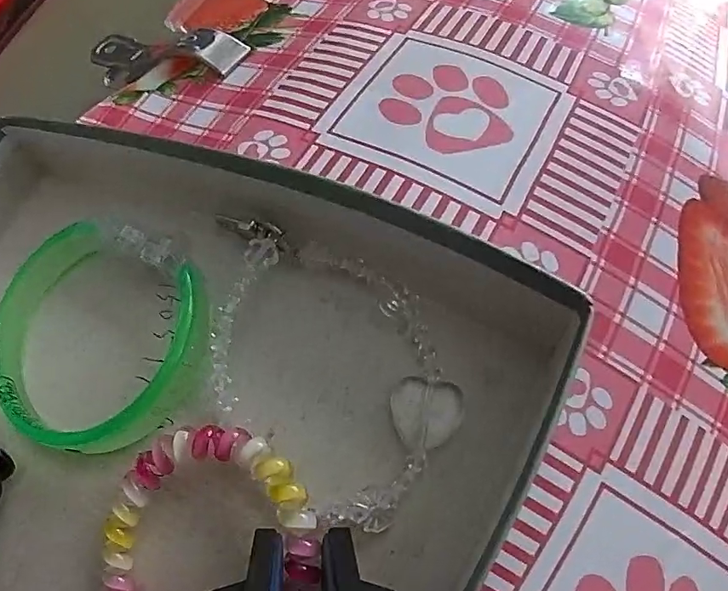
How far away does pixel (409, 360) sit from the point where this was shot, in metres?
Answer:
about 0.137 m
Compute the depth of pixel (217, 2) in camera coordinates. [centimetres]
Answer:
about 22.1 cm
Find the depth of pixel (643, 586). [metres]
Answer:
about 0.111 m
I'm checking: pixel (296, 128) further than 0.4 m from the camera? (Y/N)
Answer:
N
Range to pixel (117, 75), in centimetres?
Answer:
about 23.1 cm
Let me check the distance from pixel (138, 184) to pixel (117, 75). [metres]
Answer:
about 0.117 m
